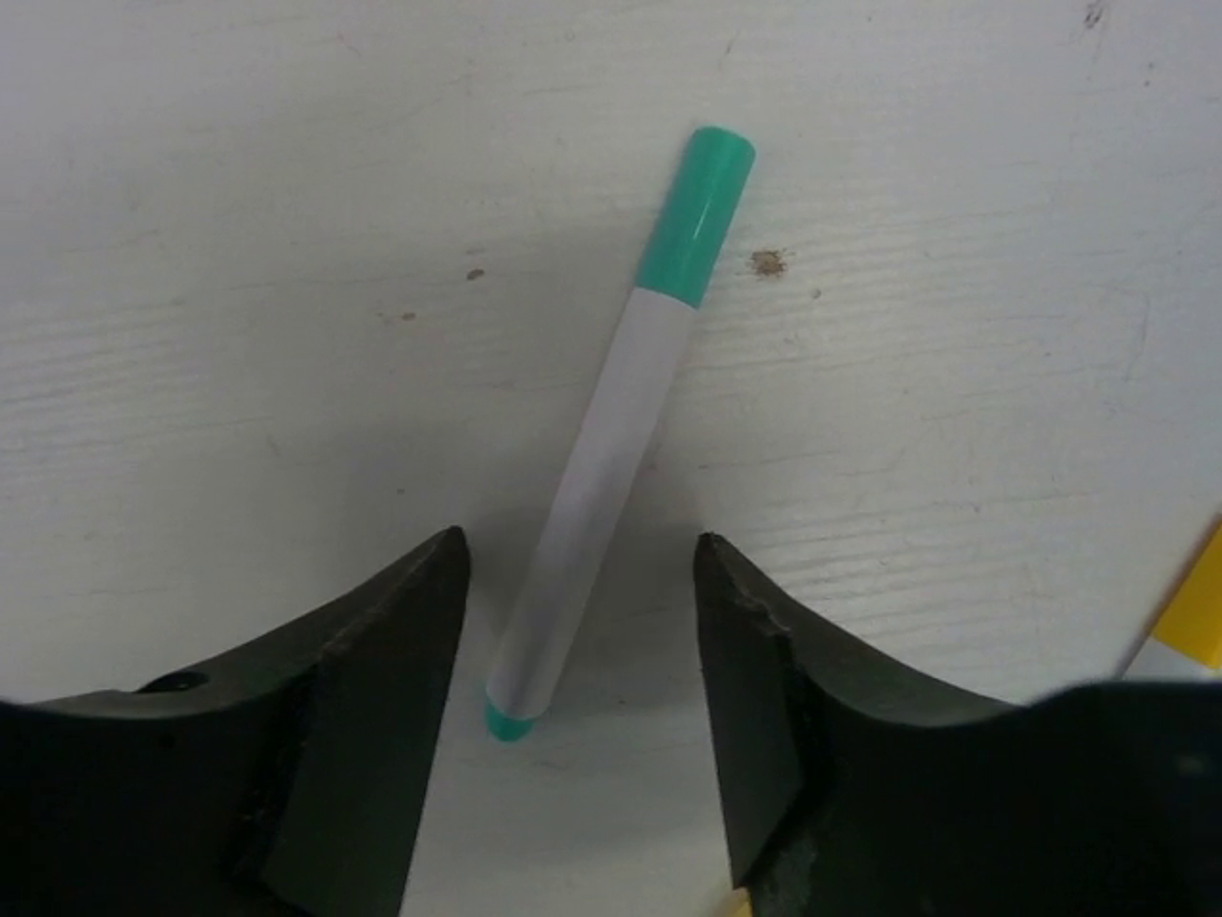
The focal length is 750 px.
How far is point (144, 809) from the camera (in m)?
0.052
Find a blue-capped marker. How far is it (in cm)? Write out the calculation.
Location: (690, 234)
Endpoints: (504, 738), (727, 130)
Size in pixels = √((727 - 504)² + (738 - 130)²) = 648 px
Real size ≈ 12.5 cm
Depth = focal length × real size / size in pixels = 750 × 12.5 / 648 = 14.5 cm
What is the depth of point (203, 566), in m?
0.150
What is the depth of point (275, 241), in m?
0.139
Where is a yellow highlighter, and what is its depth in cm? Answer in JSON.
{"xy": [1180, 648], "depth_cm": 15.2}
